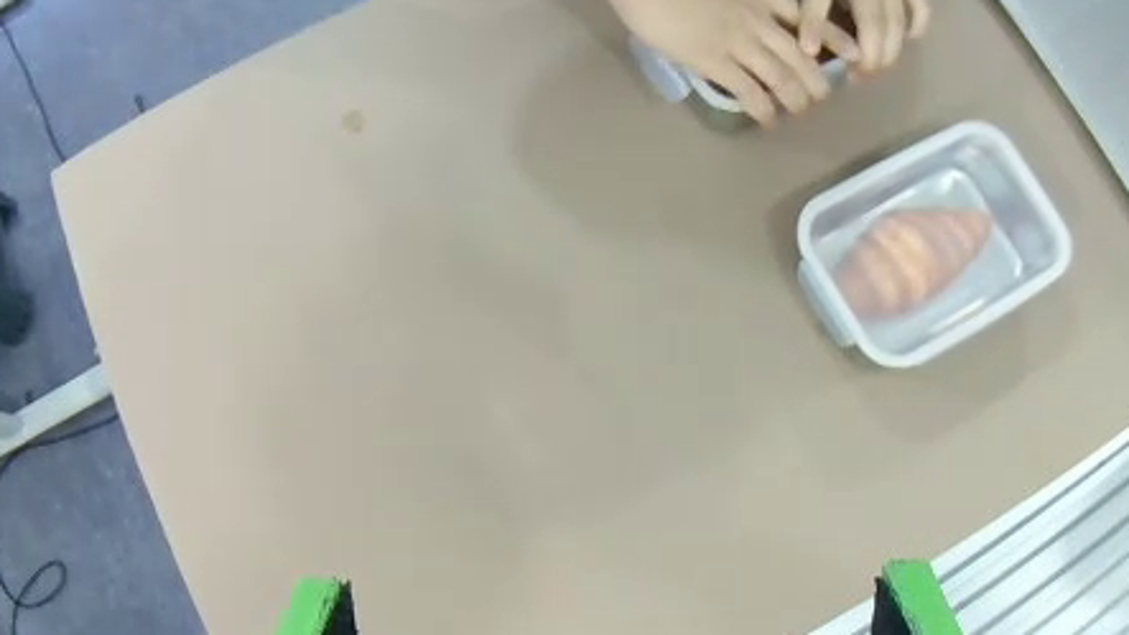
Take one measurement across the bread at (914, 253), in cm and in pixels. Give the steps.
Actual size ≈ 6.8 cm
Endpoints: (884, 216), (943, 290)
Size in pixels = √((943 − 884)² + (290 − 216)²) = 95 px
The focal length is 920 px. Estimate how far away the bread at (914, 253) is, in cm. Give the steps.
Depth = focal length × actual size / size in pixels = 920 × 6.8 / 95 = 65.9 cm
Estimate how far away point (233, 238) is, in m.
0.660
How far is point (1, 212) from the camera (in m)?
1.584
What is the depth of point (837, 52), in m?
0.657
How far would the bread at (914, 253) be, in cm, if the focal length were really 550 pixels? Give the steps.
Depth = focal length × actual size / size in pixels = 550 × 6.8 / 95 = 39.4 cm
